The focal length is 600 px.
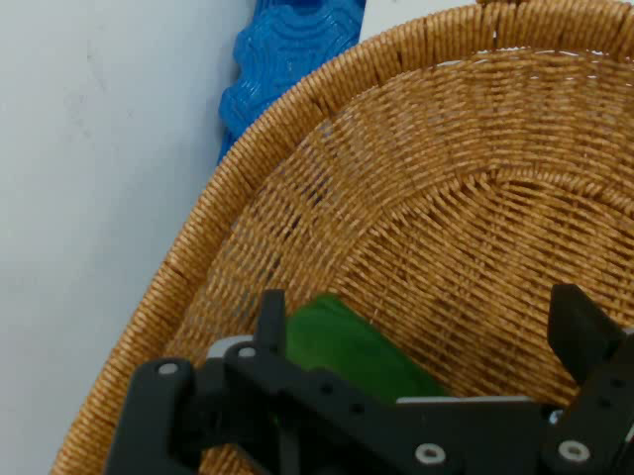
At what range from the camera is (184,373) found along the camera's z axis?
0.423 ft

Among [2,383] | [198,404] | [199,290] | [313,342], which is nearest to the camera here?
[198,404]

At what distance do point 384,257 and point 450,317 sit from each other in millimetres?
41

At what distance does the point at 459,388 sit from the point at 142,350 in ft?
0.421

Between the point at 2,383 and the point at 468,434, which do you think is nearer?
the point at 468,434

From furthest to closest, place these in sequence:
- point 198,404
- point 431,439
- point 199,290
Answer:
point 199,290 → point 198,404 → point 431,439

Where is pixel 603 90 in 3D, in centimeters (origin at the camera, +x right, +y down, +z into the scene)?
(11.7, -6.0, 24.8)

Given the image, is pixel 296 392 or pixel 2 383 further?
pixel 2 383

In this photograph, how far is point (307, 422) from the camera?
0.114m

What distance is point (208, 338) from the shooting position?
254mm

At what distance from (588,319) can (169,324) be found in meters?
0.153

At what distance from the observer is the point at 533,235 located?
0.261 m

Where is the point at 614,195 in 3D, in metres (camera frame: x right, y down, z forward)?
(0.125, -0.017, 0.255)

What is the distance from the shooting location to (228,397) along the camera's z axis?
134 millimetres

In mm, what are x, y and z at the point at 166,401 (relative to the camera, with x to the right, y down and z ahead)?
(-29, 32, 117)

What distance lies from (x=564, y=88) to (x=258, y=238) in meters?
0.144

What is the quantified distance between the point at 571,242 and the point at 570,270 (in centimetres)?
1.3

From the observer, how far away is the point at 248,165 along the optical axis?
9.52 inches

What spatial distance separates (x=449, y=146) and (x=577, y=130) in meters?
0.054

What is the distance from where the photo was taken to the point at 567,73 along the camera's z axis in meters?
0.249

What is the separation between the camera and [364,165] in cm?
27.4

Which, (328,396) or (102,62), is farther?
(102,62)

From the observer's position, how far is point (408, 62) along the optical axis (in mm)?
251
